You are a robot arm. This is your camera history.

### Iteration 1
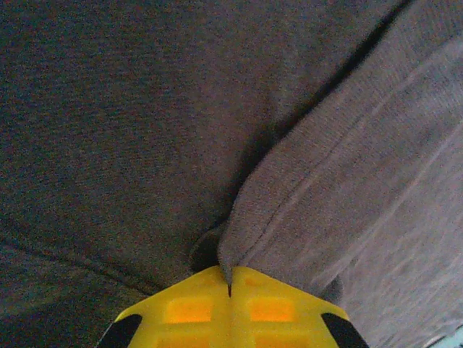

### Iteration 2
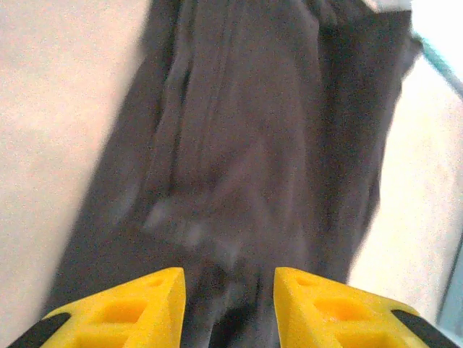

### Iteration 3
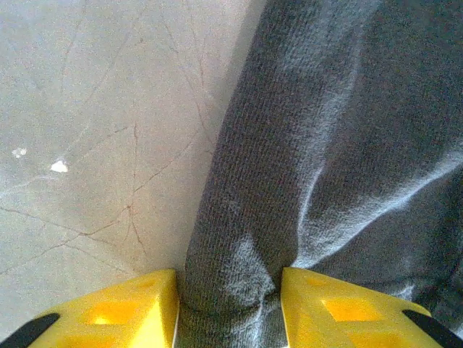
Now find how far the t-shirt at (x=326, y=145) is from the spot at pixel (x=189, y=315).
Around 0.064 metres

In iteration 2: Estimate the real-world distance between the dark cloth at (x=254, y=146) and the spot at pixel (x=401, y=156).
Around 0.193 metres

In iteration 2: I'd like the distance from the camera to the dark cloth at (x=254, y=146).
Around 0.204 metres

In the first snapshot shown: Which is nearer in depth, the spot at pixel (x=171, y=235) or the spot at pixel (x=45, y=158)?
The spot at pixel (x=45, y=158)

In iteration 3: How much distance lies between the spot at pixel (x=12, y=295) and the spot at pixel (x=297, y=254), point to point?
Around 0.084 metres

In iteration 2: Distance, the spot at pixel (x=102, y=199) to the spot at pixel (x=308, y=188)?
Around 0.157 metres

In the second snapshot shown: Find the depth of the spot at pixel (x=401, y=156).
Around 0.300 metres

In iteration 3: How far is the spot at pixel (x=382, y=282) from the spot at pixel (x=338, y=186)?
Around 0.048 metres

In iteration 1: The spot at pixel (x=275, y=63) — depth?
Around 0.073 metres

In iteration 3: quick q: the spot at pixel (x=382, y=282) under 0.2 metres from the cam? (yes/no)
Yes

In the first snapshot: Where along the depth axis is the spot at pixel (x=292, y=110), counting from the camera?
Around 0.085 metres

